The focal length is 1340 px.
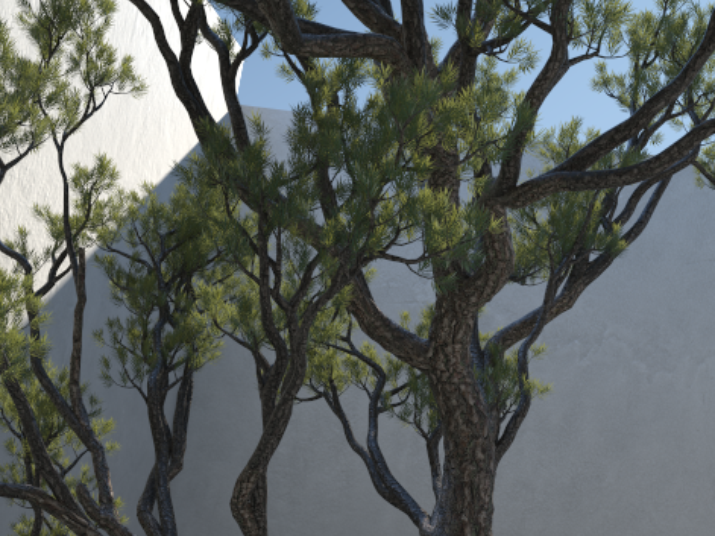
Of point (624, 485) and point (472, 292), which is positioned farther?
point (624, 485)

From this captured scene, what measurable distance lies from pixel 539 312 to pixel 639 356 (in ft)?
8.66

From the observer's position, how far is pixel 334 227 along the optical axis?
2354 millimetres

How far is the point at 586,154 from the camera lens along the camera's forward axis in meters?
2.42

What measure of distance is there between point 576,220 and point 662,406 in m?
2.77

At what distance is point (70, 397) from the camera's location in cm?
317

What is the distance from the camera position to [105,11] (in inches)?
134

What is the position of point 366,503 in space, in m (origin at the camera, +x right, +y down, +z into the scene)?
(0.04, 1.05, 5.92)

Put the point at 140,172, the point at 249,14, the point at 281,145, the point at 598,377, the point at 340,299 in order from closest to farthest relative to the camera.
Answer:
1. the point at 249,14
2. the point at 340,299
3. the point at 140,172
4. the point at 598,377
5. the point at 281,145

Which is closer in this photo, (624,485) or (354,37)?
(354,37)

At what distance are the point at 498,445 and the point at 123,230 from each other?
8.47ft

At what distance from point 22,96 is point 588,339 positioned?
11.2 feet

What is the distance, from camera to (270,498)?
600cm

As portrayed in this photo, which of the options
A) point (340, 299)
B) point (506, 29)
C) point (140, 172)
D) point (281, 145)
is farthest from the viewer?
point (281, 145)

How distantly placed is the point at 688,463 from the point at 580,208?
2.63 m

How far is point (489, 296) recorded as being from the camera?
2921mm

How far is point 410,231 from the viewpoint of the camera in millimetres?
2343

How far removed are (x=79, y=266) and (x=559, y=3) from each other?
4.69 ft

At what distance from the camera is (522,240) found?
3.57 metres

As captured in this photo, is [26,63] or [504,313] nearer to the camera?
[26,63]

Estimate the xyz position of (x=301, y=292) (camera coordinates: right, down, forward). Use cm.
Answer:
(-11, 5, 263)

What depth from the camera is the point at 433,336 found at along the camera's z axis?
304 cm

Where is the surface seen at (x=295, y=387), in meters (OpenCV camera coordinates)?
(-0.12, 0.23, 2.55)
